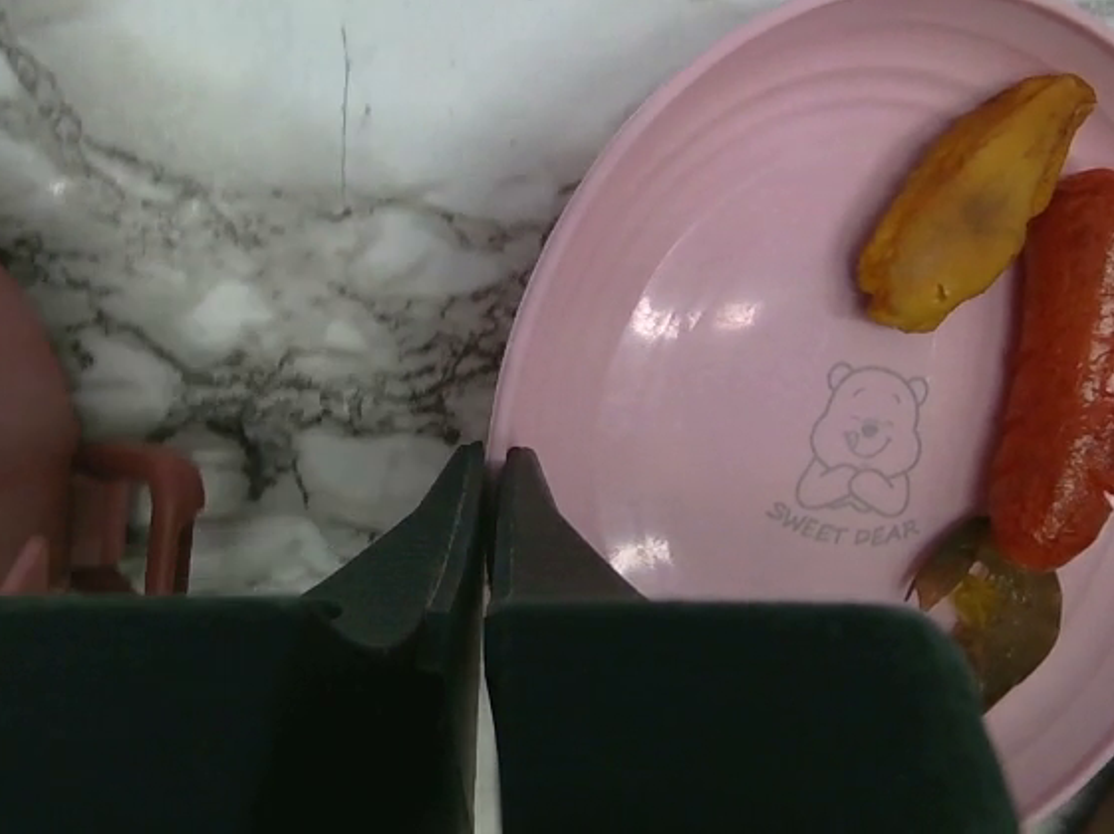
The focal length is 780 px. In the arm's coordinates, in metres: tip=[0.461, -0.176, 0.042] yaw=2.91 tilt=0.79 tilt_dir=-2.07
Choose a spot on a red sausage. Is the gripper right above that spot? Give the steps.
Red sausage: at (1083, 358)
Where the gripper would land: (474, 439)
Gap right in the image ~ 0.136 m
Gap up in the image ~ 0.018 m
Image right, in the arm's axes = (cos(yaw), sin(yaw)) = (cos(2.91), sin(2.91)) = (-0.973, 0.230)
Image up, in the arm's axes = (-sin(yaw), cos(yaw)) = (-0.230, -0.973)
Move = gap right * image right + gap up * image up = 0.136 * (-0.973, 0.230) + 0.018 * (-0.230, -0.973) = (-0.136, 0.014) m
Target = tip + move = (0.461, -0.176) + (-0.136, 0.014) = (0.325, -0.162) m
Distance to move = sqrt((-0.136)**2 + 0.014**2) = 0.137 m
Lined up (within 0.02 m)? 0.137 >= 0.02, so no
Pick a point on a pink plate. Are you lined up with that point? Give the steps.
Pink plate: at (686, 378)
Where the gripper would land: (474, 439)
Gap right in the image ~ 0.045 m
Gap up in the image ~ 0.014 m
Image right, in the arm's axes = (cos(yaw), sin(yaw)) = (cos(2.91), sin(2.91)) = (-0.973, 0.230)
Image up, in the arm's axes = (-sin(yaw), cos(yaw)) = (-0.230, -0.973)
Move = gap right * image right + gap up * image up = 0.045 * (-0.973, 0.230) + 0.014 * (-0.230, -0.973) = (-0.047, -0.003) m
Target = tip + move = (0.461, -0.176) + (-0.047, -0.003) = (0.414, -0.179) m
Distance to move = sqrt((-0.047)**2 + (-0.003)**2) = 0.047 m
Lined up (within 0.02 m)? 0.047 >= 0.02, so no
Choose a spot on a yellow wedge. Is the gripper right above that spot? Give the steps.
Yellow wedge: at (974, 199)
Where the gripper would land: (474, 439)
Gap right in the image ~ 0.105 m
Gap up in the image ~ 0.052 m
Image right, in the arm's axes = (cos(yaw), sin(yaw)) = (cos(2.91), sin(2.91)) = (-0.973, 0.230)
Image up, in the arm's axes = (-sin(yaw), cos(yaw)) = (-0.230, -0.973)
Move = gap right * image right + gap up * image up = 0.105 * (-0.973, 0.230) + 0.052 * (-0.230, -0.973) = (-0.114, -0.026) m
Target = tip + move = (0.461, -0.176) + (-0.114, -0.026) = (0.347, -0.202) m
Distance to move = sqrt((-0.114)**2 + (-0.026)**2) = 0.117 m
Lined up (within 0.02 m)? 0.117 >= 0.02, so no
